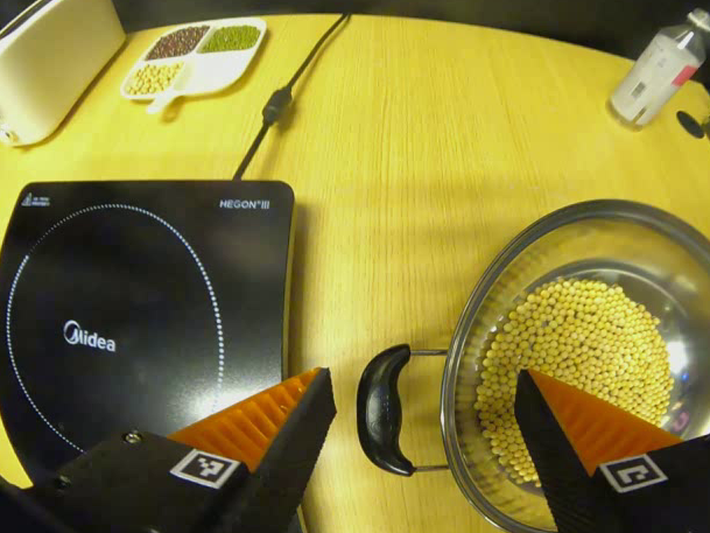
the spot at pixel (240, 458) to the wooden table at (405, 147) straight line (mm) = 278
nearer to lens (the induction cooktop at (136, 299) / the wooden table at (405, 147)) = induction cooktop
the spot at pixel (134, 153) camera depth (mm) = 295
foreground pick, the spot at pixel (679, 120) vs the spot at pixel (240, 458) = spot at pixel (240, 458)
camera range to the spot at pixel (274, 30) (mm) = 352
